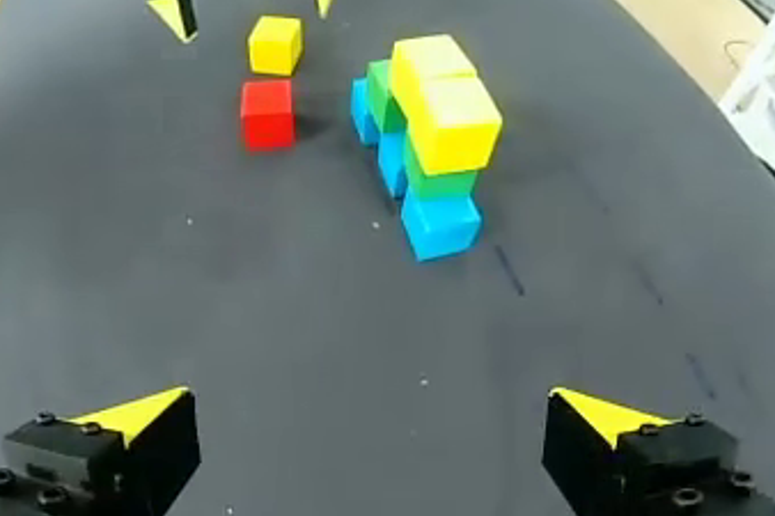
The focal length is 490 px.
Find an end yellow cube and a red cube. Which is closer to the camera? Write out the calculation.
End yellow cube: pixel (427, 58), depth ≈ 21.2 cm
Red cube: pixel (269, 127), depth ≈ 27.5 cm
Comparison: 21.2 < 27.5
Answer: end yellow cube
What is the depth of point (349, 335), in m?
0.229
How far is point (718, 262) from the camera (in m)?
0.274
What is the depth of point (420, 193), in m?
0.234
